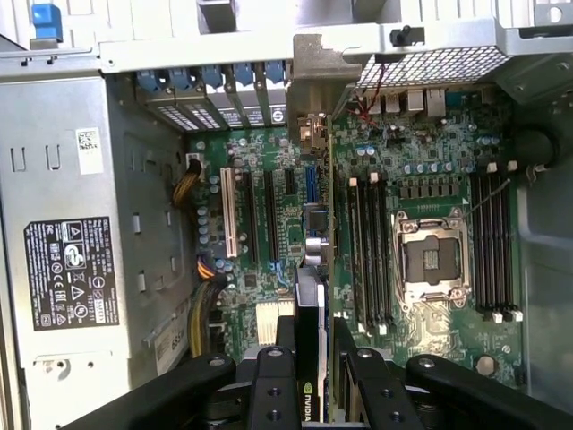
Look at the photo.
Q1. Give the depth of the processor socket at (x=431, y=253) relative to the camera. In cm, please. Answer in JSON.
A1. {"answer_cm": 35.2}

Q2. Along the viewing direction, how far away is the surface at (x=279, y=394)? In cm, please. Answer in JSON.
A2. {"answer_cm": 8.7}

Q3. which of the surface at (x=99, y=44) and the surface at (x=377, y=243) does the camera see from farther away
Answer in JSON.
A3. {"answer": "surface at (x=377, y=243)"}

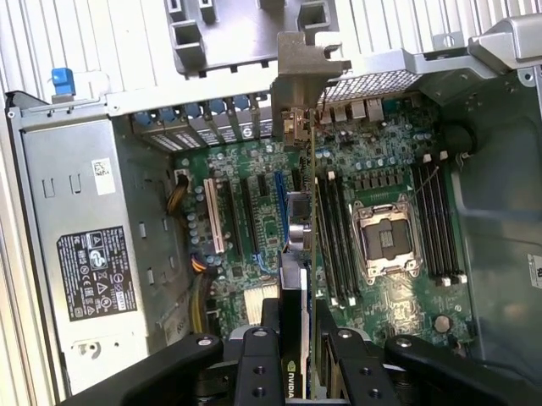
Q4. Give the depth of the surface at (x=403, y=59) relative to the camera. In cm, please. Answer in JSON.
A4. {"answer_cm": 24.8}

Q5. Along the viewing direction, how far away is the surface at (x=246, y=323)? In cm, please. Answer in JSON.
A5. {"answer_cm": 39.7}

